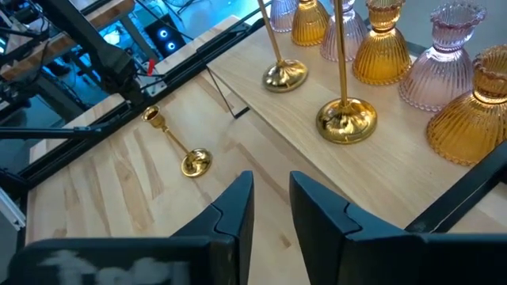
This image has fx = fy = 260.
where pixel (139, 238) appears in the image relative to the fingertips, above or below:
Below.
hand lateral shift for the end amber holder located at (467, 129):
0.174 metres to the right.
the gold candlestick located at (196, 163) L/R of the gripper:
Left.
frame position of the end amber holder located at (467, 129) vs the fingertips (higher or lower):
Higher.
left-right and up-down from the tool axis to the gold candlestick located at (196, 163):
0.124 metres to the left, 0.167 metres down.
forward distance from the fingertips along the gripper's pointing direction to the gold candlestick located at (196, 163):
0.371 metres.
